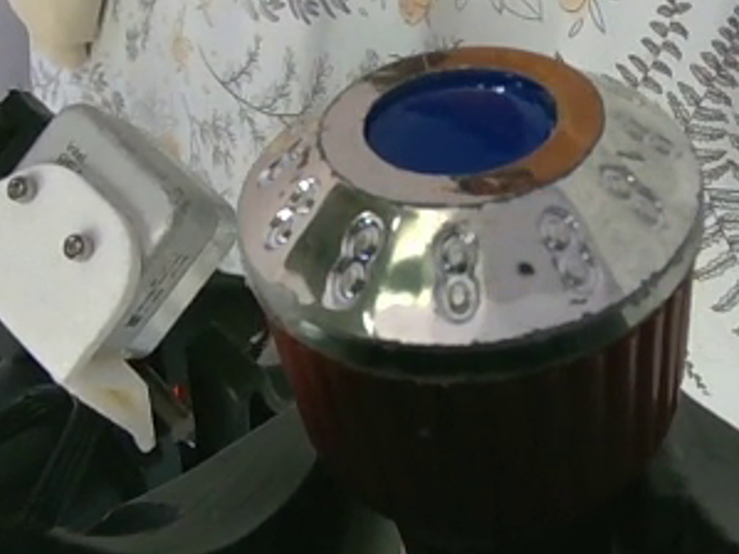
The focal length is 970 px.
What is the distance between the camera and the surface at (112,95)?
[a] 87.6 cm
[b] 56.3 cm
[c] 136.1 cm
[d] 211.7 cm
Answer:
b
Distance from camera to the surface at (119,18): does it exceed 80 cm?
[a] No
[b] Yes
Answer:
a
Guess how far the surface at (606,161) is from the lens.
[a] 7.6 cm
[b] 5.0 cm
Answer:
a
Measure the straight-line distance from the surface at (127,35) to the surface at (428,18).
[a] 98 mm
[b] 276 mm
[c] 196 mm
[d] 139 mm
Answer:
b
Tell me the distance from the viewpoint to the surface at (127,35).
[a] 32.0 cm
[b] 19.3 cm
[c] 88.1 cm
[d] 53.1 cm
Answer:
d
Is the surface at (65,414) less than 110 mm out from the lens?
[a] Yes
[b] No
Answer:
b
